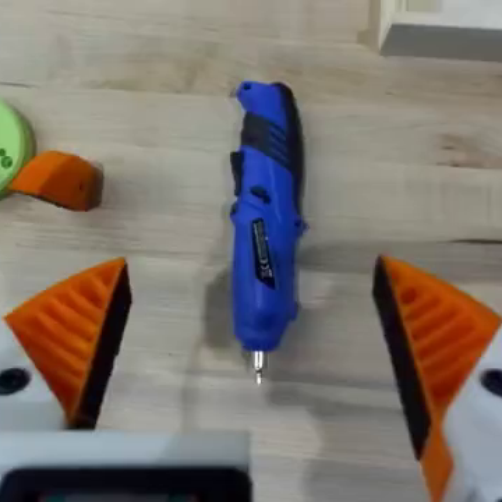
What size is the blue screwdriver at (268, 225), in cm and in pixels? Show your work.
True size ≈ 20.0 cm
Endpoints: (266, 82), (270, 350)
Size in the image = √((270 − 266)² + (350 − 82)²) = 268 px
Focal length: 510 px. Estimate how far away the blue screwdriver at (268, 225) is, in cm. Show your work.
Distance = focal length × true size ÷ size in the image = 510 × 20.0 ÷ 268 = 38.1 cm
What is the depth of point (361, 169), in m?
0.412
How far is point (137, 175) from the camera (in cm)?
42.1
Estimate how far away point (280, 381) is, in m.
0.403
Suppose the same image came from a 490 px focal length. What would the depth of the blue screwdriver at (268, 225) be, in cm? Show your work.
Distance = focal length × true size ÷ size in the image = 490 × 20.0 ÷ 268 = 36.6 cm
